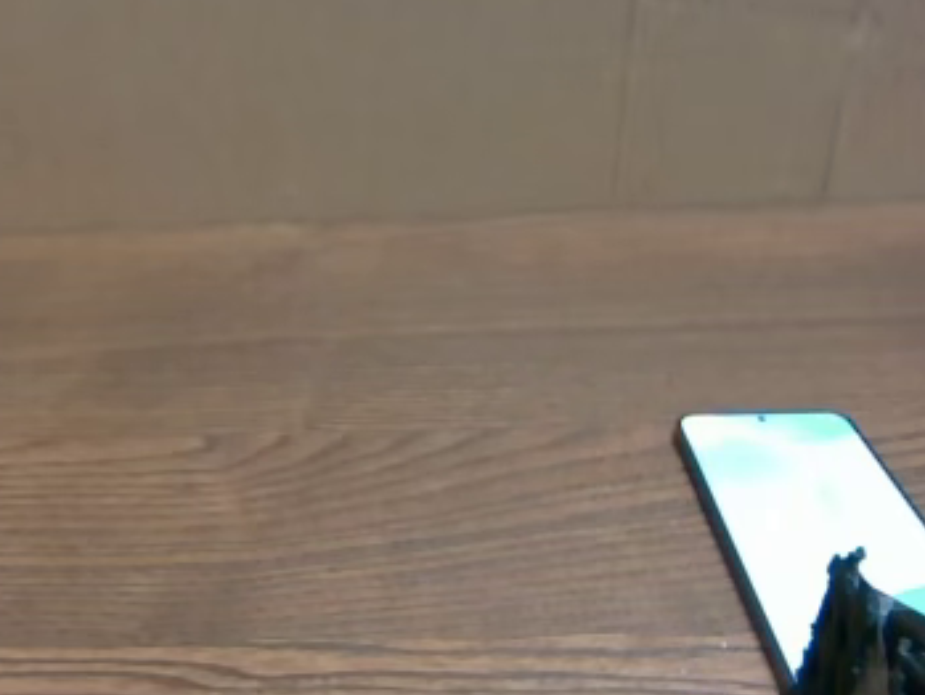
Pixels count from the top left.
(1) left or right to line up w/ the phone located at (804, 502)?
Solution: Confirmed: right.
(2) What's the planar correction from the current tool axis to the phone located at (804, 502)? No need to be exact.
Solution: Go 18 centimetres right and 14 centimetres down.
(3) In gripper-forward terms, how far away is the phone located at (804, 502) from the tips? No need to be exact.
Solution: Around 20 centimetres to go.
